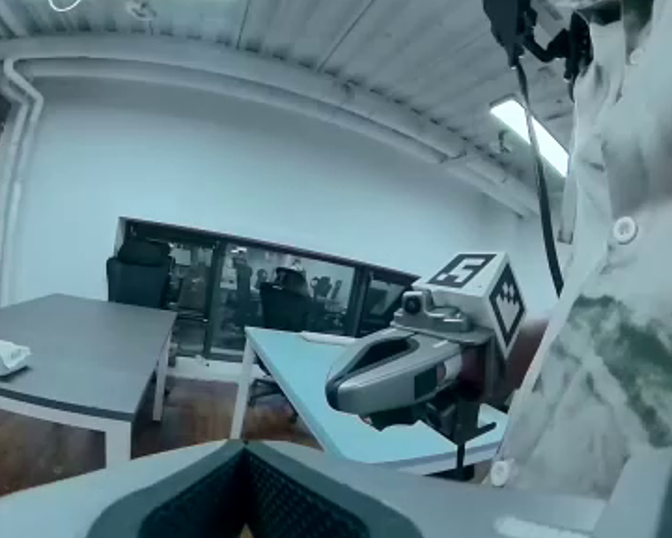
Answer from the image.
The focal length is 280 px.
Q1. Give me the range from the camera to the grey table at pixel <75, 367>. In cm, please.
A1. 48.9 cm

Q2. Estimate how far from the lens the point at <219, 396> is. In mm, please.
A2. 2000 mm

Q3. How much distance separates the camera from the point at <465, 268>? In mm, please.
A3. 275 mm

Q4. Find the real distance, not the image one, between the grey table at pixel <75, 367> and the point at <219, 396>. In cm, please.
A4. 172.7 cm

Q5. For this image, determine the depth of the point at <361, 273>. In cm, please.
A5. 316.8 cm

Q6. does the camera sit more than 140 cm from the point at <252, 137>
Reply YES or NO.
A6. YES

